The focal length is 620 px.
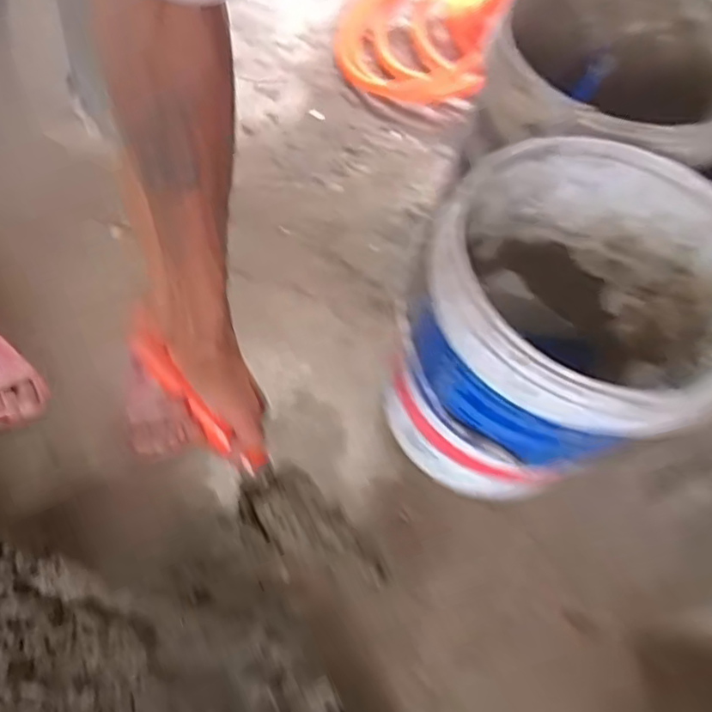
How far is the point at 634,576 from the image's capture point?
0.82 m

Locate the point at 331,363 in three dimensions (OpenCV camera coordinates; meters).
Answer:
(-0.043, 0.015, 0.914)

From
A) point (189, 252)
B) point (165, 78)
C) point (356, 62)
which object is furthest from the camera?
point (356, 62)

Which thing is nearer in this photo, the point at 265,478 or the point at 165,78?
the point at 165,78

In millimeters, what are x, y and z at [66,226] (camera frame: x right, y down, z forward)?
(-472, -210, 957)

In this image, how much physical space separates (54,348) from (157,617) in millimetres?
449

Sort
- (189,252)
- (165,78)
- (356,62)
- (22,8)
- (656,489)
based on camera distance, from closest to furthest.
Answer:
(165,78)
(189,252)
(656,489)
(22,8)
(356,62)

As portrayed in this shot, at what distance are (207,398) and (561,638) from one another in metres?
0.57

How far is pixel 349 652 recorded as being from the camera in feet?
2.27

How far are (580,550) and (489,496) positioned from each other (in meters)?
0.13

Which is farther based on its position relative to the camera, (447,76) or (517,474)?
(447,76)

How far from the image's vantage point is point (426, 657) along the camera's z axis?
0.73m

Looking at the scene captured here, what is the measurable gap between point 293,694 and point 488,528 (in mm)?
336

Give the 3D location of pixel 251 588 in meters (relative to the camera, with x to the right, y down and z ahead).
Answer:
(-0.124, 0.274, 0.695)

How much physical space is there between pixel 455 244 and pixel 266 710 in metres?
0.50

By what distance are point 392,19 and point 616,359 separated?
0.93 meters

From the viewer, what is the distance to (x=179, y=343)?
0.47m

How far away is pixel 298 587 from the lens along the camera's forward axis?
706 millimetres

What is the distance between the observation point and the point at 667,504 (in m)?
0.84

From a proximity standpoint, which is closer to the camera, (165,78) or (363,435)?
(165,78)

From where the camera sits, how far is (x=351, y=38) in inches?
52.41

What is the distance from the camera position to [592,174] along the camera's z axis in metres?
0.78

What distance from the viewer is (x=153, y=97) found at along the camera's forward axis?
0.37 meters
